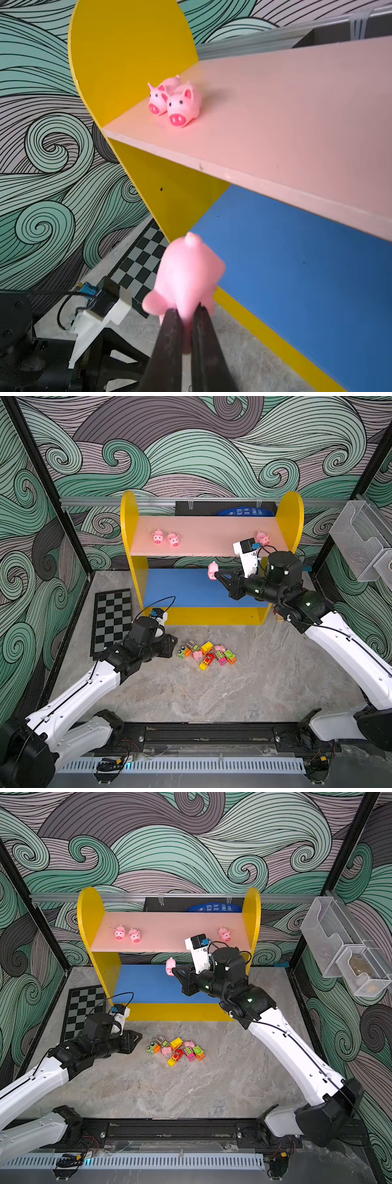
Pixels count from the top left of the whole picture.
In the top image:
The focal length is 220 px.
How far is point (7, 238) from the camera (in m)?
0.585
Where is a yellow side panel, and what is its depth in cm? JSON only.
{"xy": [129, 51], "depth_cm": 29.0}
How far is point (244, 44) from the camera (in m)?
0.431
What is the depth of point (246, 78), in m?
0.235
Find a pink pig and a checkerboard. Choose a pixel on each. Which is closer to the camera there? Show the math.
Pink pig: at (186, 272), depth ≈ 9.6 cm
Checkerboard: at (142, 265), depth ≈ 59.1 cm
Depths: 9.6 < 59.1
Closer to the camera: pink pig
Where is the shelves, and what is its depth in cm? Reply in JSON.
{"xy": [179, 196], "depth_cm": 43.1}
